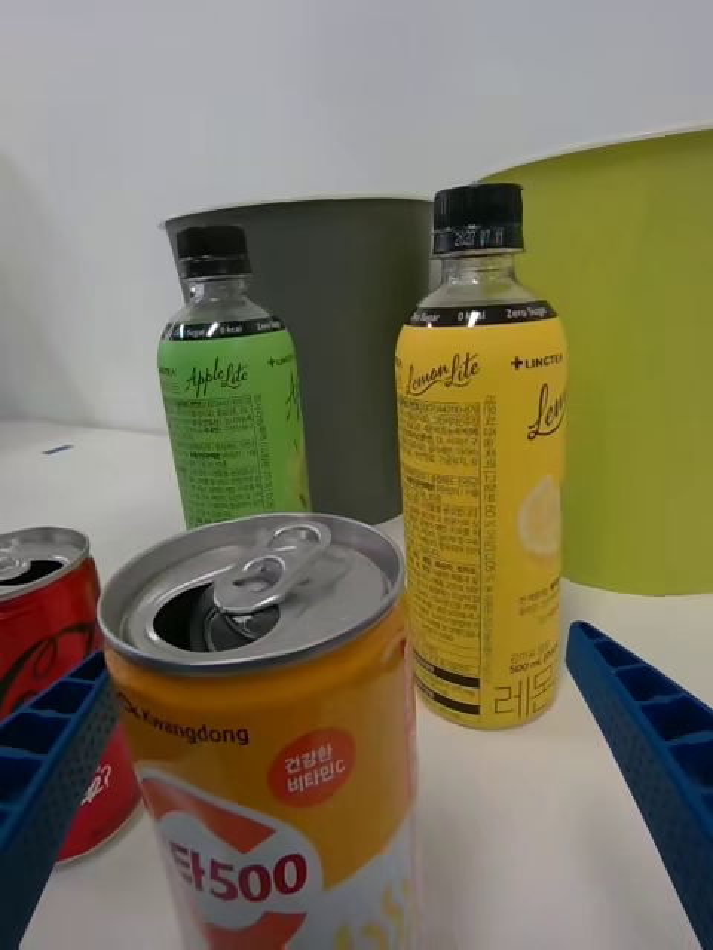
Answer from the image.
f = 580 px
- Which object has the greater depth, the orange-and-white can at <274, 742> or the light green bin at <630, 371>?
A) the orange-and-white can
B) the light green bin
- B
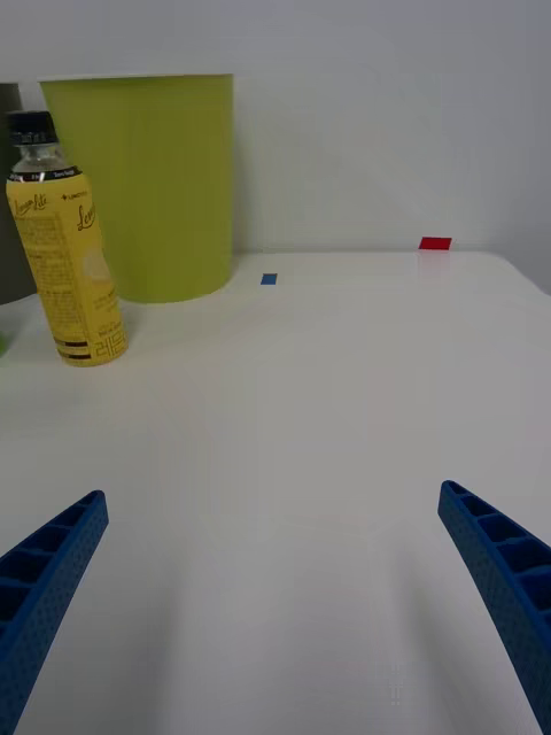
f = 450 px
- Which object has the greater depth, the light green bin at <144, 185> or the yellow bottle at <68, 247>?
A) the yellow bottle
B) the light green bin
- B
